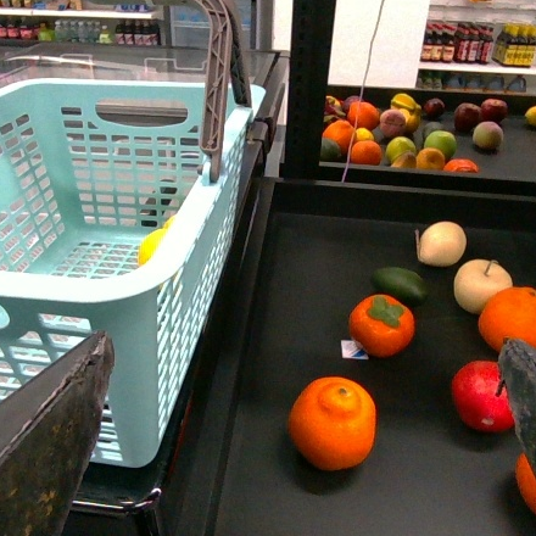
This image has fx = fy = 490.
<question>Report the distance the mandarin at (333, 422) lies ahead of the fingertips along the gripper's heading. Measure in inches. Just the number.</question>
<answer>10.0</answer>
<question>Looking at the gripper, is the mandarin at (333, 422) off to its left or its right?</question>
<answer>right</answer>
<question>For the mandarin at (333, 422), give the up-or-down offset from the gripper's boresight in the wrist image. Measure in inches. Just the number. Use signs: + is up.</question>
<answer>-12.6</answer>
